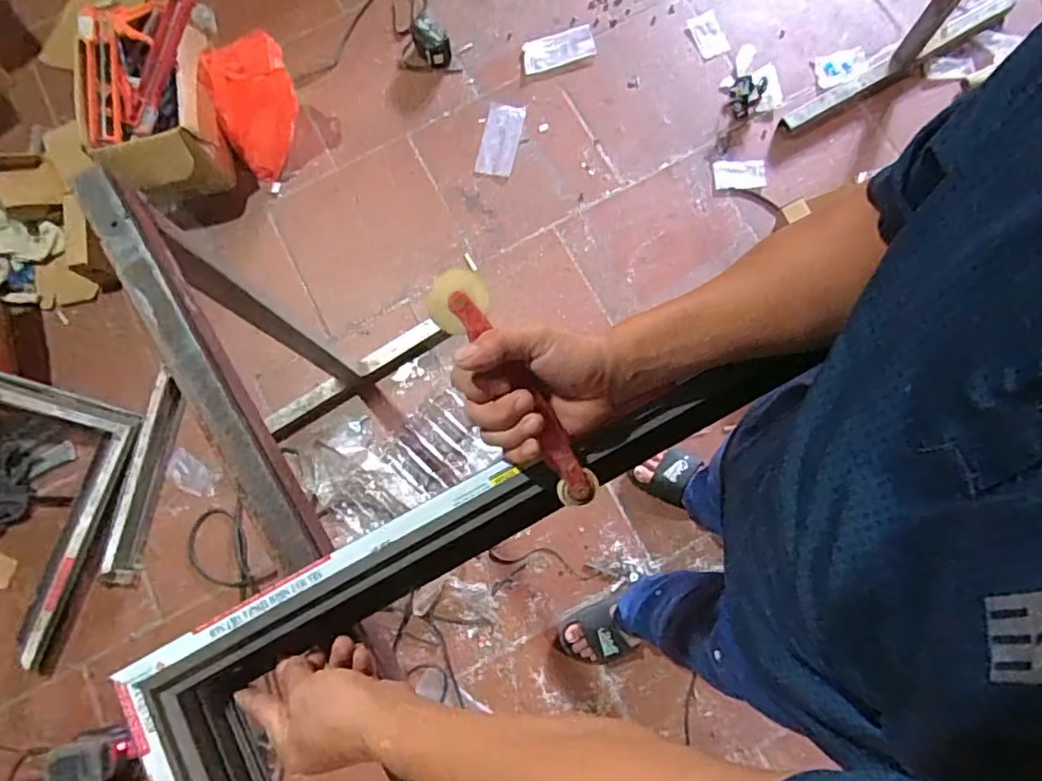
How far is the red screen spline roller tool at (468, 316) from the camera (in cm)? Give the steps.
Edge pixels: (442, 273), (576, 505)
Physical span across the line of sight ~ 19.7 cm
Apparent span = sqrt((576 - 442)**2 + (505 - 273)**2) = 268 px
Focal length ~ 610 px
Distance = focal length * physical span / apparent span = 610 * 19.7 / 268 = 44.8 cm
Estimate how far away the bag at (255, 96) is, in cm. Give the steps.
Edge pixels: (223, 45), (279, 178)
Physical span across the line of sight ~ 33.9 cm
Apparent span = sqrt((279 - 223)**2 + (178 - 45)**2) = 144 px
Distance = focal length * physical span / apparent span = 610 * 33.9 / 144 = 143.6 cm
